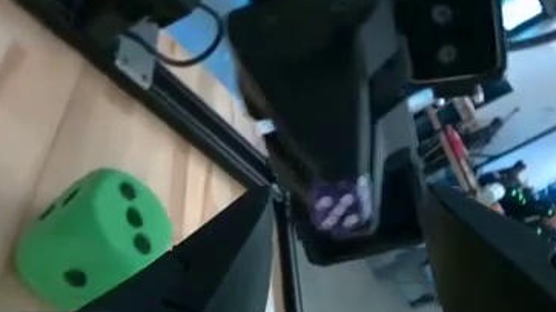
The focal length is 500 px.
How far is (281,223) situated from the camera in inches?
29.36

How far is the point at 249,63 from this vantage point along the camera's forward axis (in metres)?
0.17

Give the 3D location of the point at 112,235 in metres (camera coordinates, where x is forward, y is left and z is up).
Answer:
(0.354, 0.112, -0.054)

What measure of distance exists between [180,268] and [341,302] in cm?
298.3

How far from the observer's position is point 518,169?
3.96 meters

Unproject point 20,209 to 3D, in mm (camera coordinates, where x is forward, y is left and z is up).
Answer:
(403, 198, -41)

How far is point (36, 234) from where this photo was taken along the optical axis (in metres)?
0.36

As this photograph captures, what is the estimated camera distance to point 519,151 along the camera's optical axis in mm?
4103

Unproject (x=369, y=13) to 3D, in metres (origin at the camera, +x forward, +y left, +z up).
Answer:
(0.162, -0.030, 0.047)

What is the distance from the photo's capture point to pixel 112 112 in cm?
55.2

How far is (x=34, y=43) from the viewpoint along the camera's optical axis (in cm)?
50.3

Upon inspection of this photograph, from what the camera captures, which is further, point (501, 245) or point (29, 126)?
point (29, 126)

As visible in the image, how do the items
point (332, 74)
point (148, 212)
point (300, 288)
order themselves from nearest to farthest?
1. point (332, 74)
2. point (148, 212)
3. point (300, 288)

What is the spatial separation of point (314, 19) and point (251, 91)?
0.105ft

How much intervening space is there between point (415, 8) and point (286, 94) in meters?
0.08

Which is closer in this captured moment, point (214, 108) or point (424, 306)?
point (214, 108)

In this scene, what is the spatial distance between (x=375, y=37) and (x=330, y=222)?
6.9 cm

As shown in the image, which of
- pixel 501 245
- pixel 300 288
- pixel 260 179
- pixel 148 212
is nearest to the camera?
pixel 501 245

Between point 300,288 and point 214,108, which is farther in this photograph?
point 214,108

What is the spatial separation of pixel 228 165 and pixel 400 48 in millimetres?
515

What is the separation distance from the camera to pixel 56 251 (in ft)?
1.17

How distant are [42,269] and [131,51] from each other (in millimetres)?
307

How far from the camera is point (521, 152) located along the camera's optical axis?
4.09 m
